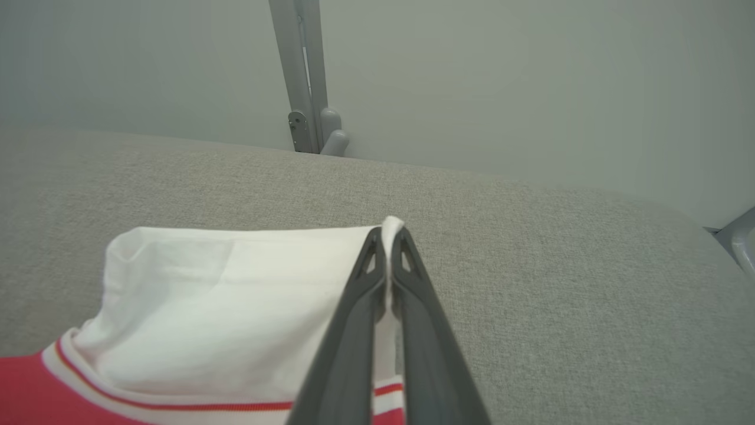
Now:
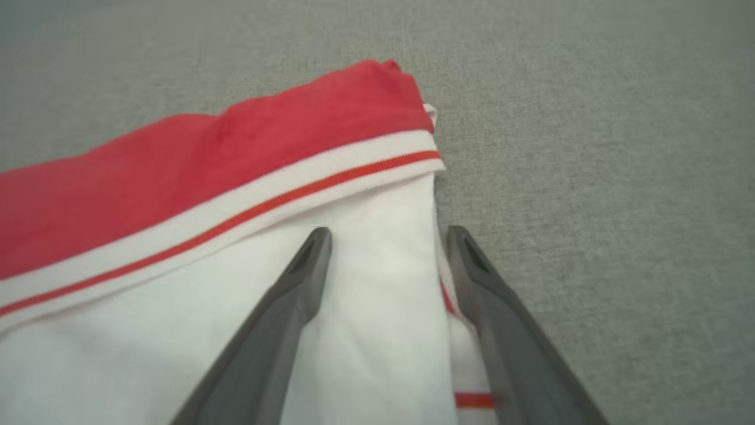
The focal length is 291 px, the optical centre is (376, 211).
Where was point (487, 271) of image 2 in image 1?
on the gripper
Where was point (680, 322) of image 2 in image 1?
out of view
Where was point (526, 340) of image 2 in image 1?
on the gripper
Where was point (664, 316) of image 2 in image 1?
out of view
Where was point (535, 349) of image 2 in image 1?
on the gripper
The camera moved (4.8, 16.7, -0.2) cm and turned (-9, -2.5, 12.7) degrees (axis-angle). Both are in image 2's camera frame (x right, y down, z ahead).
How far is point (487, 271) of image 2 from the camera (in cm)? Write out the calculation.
In image 1: it moves with the camera, so can't triangulate
Estimated depth ≈ 8.4 cm
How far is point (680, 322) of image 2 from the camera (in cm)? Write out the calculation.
In image 1: out of view, so can't triangulate
Estimated depth ≈ 8.8 cm
